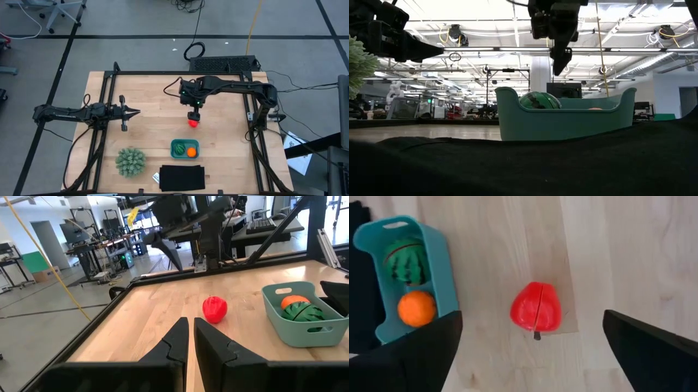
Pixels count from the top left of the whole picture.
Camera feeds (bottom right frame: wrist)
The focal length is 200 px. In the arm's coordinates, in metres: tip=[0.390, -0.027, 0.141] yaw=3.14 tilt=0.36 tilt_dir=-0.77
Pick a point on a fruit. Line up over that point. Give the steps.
Fruit: pixel (536, 308)
Spot straight below the gripper: (549, 291)
Error right in the image ≈ -0.012 m
Error up in the image ≈ -0.017 m
Image right, in the arm's axes = (cos(yaw), sin(yaw)) = (cos(3.14), sin(3.14)) = (-1.000, 0.002)
Image up, in the arm's axes = (-sin(yaw), cos(yaw)) = (-0.002, -1.000)
Move = error right × image right + error up × image up = -0.012 × (-1.000, 0.002) + (-0.017) × (-0.002, -1.000) = (0.012, 0.017) m
Goal = tip + move = (0.390, -0.027) + (0.012, 0.017) = (0.402, -0.010) m
Length of the move = √(0.012² + 0.017²) = 0.021 m
Lined up before the move (within 0.02 m)? 0.021 ≥ 0.02, so no
